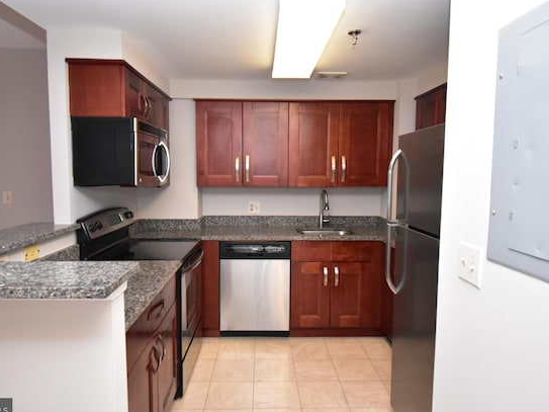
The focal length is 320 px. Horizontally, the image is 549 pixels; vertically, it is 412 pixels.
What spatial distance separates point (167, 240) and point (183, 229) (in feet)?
1.16

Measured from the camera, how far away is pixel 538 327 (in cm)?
77

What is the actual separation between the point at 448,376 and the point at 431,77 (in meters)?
2.37

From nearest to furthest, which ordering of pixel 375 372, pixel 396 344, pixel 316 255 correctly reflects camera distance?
pixel 396 344
pixel 375 372
pixel 316 255

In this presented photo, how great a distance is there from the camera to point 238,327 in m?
2.80

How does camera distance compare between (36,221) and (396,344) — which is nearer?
(396,344)

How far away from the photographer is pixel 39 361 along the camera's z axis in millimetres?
870

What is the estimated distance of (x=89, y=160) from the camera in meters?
1.93

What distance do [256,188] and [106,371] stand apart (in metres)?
2.50

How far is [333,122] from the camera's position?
2989 millimetres

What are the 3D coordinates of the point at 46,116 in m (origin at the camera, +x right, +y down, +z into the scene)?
(-1.88, -0.73, 2.55)

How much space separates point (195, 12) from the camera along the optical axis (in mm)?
1700

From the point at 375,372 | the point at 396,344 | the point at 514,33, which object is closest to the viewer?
the point at 514,33

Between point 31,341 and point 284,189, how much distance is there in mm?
2617

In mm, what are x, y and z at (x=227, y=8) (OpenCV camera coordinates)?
(-247, -1036, 1658)

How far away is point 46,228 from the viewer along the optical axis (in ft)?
5.65

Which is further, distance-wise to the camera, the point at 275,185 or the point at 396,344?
the point at 275,185

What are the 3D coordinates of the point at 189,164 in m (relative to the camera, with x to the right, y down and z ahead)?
(-0.82, -0.40, 3.02)

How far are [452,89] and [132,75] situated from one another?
1892mm

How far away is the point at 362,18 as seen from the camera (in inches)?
69.5

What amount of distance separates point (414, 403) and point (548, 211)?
1345 mm

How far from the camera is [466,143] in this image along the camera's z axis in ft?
3.48

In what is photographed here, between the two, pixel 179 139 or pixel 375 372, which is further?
pixel 179 139
